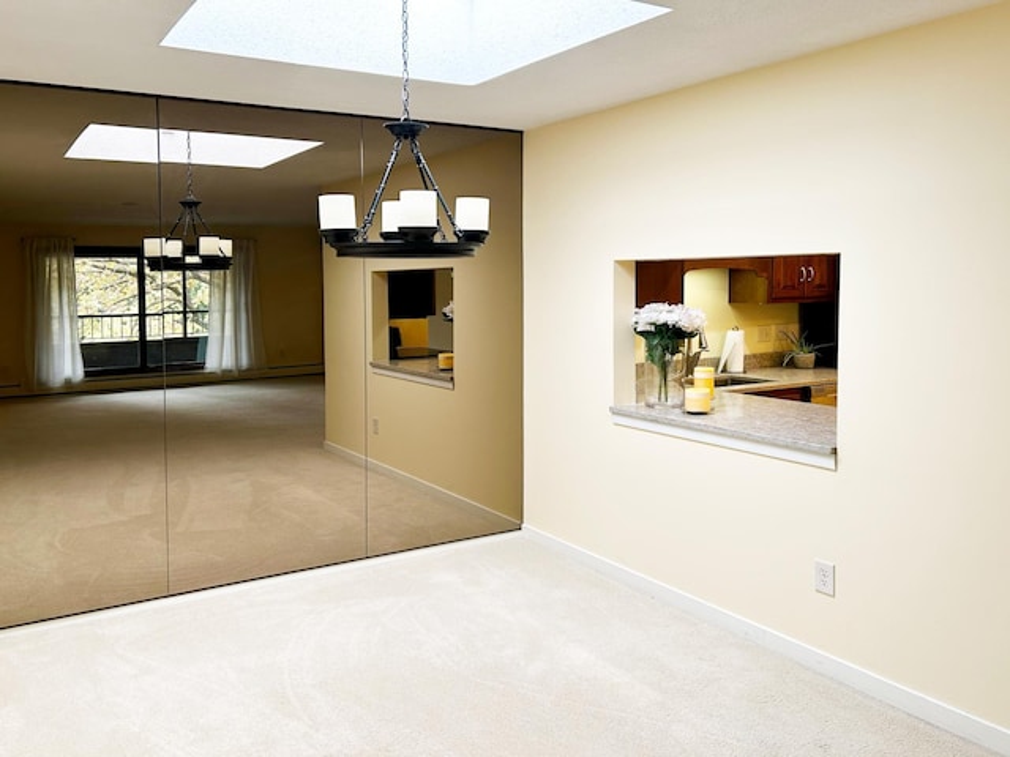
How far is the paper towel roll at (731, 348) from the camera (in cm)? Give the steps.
Endpoints: (732, 328), (731, 373)
Physical span ≈ 28.3 cm
Apparent span = √((732 - 731)² + (373 - 328)²) = 45 px
Focal length ≈ 950 px
Distance = focal length × physical span / apparent span = 950 × 28.3 / 45 = 597.4 cm
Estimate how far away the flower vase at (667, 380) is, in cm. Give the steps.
Endpoints: (668, 355), (668, 408)
Physical span ≈ 25.2 cm
Apparent span = 408 - 355 = 53 px
Distance = focal length × physical span / apparent span = 950 × 25.2 / 53 = 451.7 cm
